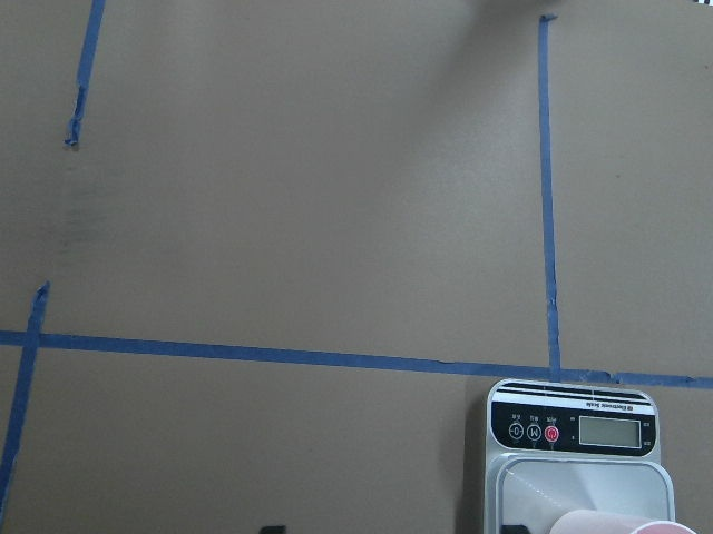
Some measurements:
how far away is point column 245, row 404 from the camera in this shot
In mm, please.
About 378 mm.

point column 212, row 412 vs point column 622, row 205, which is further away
Point column 622, row 205.

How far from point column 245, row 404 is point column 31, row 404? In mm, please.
About 143 mm.

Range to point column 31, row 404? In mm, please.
About 353 mm.

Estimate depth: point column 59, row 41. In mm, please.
About 410 mm.

